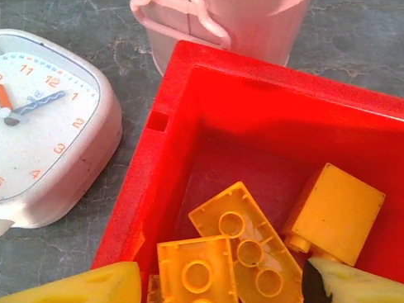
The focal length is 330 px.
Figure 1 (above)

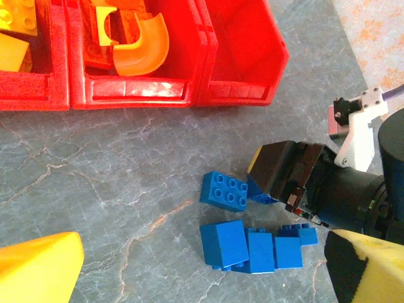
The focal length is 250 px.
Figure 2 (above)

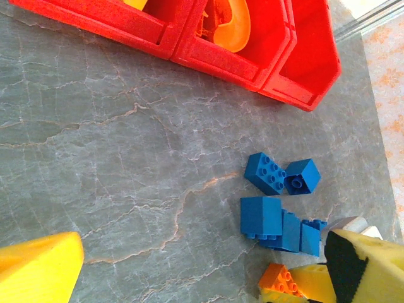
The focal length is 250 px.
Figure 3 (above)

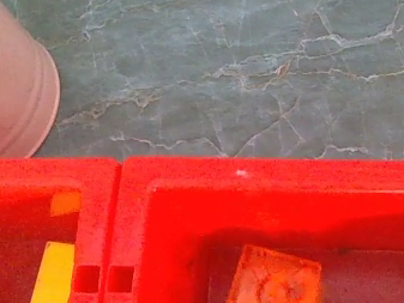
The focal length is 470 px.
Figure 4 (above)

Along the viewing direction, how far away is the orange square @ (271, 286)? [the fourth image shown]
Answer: About 6.7 in
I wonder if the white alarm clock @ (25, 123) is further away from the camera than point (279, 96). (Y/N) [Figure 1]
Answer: Y
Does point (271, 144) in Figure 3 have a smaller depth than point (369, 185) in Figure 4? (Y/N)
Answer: N
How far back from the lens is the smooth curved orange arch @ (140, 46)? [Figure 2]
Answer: About 9.7 in
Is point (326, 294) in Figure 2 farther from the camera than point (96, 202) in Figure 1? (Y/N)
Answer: Y
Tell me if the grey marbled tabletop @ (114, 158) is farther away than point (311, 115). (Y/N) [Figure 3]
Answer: N
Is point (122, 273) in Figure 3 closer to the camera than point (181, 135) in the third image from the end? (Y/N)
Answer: Y
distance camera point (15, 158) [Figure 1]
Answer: About 6.2 in
